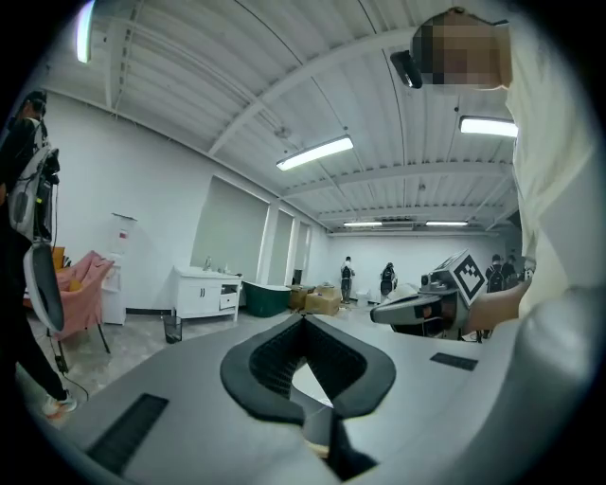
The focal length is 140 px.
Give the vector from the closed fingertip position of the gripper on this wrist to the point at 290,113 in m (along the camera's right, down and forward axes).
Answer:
(-0.171, -1.653, 1.306)

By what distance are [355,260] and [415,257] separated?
1.988 m

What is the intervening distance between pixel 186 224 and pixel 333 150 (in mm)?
2461

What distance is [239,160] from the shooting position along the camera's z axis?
2407 mm

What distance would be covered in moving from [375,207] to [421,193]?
1.313 m

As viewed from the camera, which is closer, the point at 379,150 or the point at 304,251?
the point at 379,150

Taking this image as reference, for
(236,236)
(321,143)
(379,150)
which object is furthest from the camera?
(236,236)

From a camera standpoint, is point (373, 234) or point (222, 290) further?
point (373, 234)

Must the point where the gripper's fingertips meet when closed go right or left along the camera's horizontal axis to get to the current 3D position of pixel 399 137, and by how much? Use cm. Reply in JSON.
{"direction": "right", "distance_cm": 128.3}

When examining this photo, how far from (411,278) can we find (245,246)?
488.2 centimetres

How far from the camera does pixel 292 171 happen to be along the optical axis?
2.696 metres

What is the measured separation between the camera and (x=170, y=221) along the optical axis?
5.673 ft

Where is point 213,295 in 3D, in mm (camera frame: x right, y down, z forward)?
(-1351, 802, 1874)

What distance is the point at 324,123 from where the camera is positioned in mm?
1523

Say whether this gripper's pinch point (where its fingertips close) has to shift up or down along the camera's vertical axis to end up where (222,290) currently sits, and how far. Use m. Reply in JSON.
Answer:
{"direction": "down", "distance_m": 0.740}

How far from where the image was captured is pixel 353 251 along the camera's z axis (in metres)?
4.876

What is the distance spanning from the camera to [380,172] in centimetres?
217.1

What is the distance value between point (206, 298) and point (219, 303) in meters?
0.227

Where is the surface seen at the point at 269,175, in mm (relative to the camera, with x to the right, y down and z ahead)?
(-738, -1442, 2903)

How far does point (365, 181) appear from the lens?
234.6 centimetres

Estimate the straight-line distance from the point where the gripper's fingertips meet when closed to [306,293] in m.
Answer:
3.453

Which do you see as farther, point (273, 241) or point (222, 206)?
point (273, 241)

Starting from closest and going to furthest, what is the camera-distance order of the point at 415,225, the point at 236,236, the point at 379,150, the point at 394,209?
the point at 379,150 → the point at 236,236 → the point at 394,209 → the point at 415,225

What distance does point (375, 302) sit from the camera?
4279 mm

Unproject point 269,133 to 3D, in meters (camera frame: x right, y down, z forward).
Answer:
(-0.495, -1.590, 1.763)

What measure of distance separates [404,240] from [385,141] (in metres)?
3.599

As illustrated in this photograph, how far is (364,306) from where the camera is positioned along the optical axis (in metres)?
4.208
